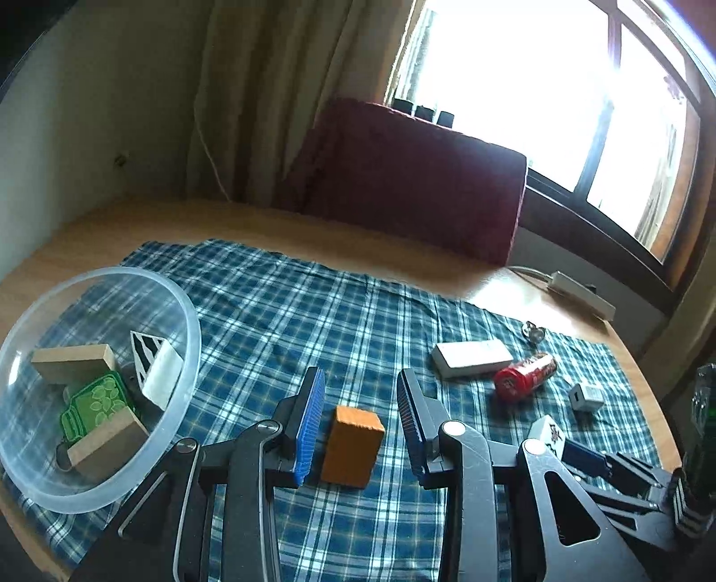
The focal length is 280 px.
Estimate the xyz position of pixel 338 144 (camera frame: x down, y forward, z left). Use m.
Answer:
(-0.319, 0.485, 0.041)

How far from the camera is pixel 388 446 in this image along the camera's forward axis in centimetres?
16.9

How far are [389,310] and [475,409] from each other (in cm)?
13.7

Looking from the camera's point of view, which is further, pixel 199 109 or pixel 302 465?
pixel 199 109

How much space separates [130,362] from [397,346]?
236 millimetres

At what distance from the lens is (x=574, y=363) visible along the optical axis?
292mm

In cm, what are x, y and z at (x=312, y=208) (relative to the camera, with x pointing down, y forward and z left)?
(-20.5, 56.3, 10.0)

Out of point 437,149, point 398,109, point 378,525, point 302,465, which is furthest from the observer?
point 398,109

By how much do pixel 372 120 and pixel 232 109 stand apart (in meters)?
0.359

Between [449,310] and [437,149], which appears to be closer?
[449,310]

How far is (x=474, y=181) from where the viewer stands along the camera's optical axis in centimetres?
45.4

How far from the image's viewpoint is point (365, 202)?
1.711ft

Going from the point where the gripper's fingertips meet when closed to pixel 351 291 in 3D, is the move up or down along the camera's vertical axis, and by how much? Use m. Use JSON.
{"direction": "up", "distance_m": 0.048}

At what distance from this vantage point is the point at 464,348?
0.248 metres

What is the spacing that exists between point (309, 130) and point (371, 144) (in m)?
0.144

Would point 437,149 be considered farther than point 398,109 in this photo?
No

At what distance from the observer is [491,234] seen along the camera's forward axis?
0.487 m

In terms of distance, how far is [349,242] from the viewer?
412mm

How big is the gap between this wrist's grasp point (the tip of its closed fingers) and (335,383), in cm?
7.9

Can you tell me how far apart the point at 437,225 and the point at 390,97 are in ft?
1.090

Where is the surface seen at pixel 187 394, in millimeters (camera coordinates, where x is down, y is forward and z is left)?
(52, 129, 97)

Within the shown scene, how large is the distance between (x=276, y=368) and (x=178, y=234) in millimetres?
281

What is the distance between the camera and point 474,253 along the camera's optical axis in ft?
1.668

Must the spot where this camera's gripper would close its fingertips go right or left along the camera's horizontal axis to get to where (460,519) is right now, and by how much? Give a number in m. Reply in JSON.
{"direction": "right", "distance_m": 0.022}

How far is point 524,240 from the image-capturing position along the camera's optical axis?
64.8 centimetres

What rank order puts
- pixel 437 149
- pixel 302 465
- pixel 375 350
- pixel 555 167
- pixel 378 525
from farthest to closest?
1. pixel 555 167
2. pixel 437 149
3. pixel 375 350
4. pixel 378 525
5. pixel 302 465

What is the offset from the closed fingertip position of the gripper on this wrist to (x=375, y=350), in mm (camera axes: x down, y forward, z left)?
(7, 110, -15)
